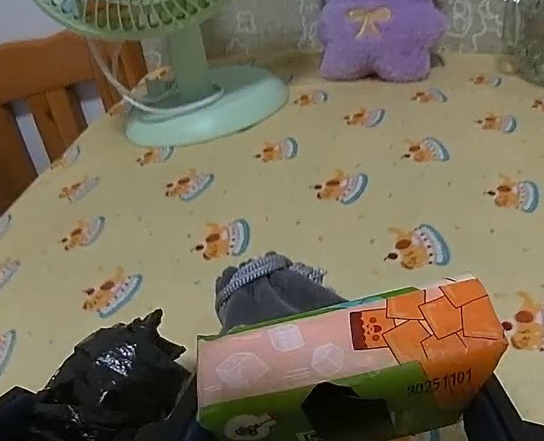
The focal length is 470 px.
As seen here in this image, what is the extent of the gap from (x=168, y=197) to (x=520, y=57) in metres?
0.389

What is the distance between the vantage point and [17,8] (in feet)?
2.031

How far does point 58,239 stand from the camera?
33.0 cm

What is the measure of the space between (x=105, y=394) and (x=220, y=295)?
3.20 inches

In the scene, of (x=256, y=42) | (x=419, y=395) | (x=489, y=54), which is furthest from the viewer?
(x=256, y=42)

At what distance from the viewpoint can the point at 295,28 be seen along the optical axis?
1.885ft

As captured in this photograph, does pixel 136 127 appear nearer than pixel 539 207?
No

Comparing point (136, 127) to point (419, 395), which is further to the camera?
point (136, 127)

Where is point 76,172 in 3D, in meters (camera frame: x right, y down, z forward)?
(-0.188, -0.048, 0.419)

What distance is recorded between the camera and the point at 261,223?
29.6 cm

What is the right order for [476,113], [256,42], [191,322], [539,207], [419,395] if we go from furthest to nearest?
[256,42], [476,113], [539,207], [191,322], [419,395]

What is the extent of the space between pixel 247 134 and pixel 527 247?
26.0 centimetres

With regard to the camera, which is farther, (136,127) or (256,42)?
(256,42)

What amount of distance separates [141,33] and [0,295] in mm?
225

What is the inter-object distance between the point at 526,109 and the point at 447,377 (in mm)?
376

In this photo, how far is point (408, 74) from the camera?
1.502ft

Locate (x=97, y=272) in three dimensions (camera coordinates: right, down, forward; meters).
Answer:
(-0.113, 0.031, 0.285)

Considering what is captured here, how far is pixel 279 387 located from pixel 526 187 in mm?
257

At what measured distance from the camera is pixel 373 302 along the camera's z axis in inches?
4.09

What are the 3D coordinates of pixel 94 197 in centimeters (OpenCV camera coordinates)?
(-14.9, -2.1, 37.1)

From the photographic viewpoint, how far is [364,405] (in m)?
0.094

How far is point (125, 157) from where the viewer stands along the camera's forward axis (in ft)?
1.384

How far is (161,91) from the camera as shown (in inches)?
18.53
